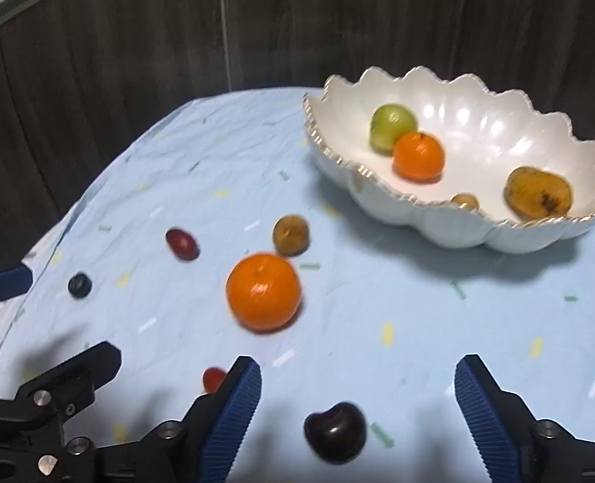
Of the pair the brown kiwi at [290, 235] and the dark cherry at [336, 431], the one farther out is the brown kiwi.
The distance of the spot at [217, 291] from the spot at [514, 316] is about one hundred ninety-eight millimetres.
The range from the camera to the red oblong fruit at [181, 244] is two hundred forty-four millimetres.
Measured from the camera, the farther of the blueberry at [80, 285] and the white scalloped bowl at [464, 225] is the blueberry.
